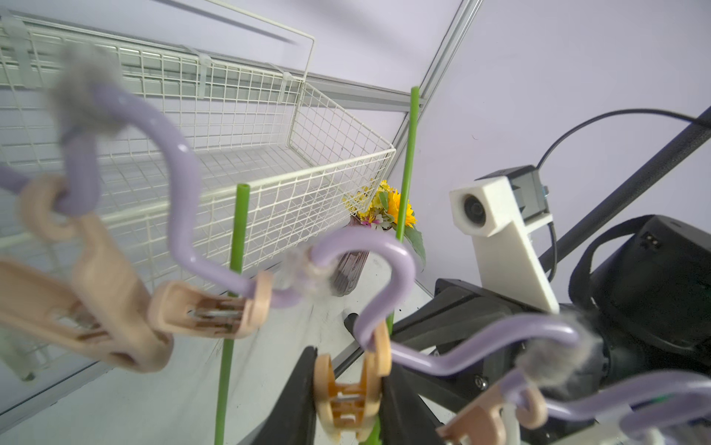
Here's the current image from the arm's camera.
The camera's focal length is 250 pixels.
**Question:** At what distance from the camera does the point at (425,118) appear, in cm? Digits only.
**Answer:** 66.6

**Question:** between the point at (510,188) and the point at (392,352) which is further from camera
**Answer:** point at (510,188)

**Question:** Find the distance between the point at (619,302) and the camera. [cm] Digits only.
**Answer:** 16.0

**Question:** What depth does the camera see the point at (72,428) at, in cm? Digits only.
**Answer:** 30.0

